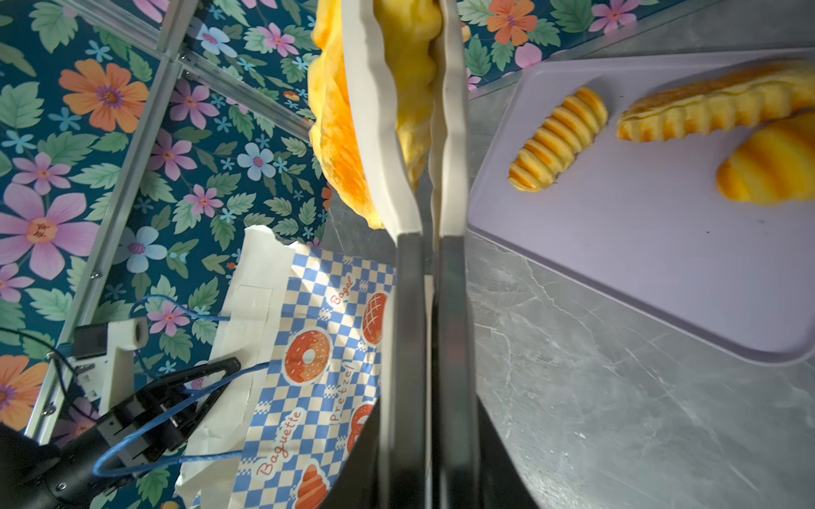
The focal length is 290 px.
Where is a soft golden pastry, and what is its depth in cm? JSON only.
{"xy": [754, 96], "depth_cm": 25.3}
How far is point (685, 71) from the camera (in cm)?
33.1
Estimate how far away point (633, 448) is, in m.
0.289
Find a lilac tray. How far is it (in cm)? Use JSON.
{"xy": [635, 227], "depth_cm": 32.8}
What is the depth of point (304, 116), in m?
0.772
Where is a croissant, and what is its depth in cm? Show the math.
Position in the image: (564, 136)
Edge pixels: (541, 126), (574, 159)
Size in pixels = √((574 - 541)² + (159 - 126)²) = 47 px
Real size ≈ 5.9 cm
Depth = focal length · real size / size in pixels = 290 · 5.9 / 47 = 36.4 cm
